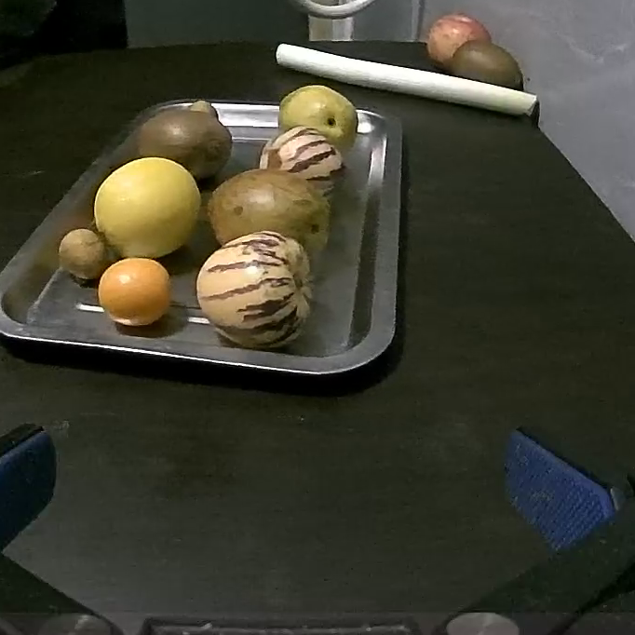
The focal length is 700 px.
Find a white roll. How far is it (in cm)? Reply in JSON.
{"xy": [408, 79], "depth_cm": 58.9}
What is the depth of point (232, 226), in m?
0.35
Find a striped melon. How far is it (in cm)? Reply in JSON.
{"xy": [254, 289], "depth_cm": 29.6}
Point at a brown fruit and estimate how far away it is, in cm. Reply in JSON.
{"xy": [270, 207], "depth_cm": 34.6}
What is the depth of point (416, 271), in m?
0.38
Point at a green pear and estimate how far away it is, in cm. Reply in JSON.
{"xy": [319, 116], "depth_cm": 44.6}
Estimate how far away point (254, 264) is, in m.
0.30
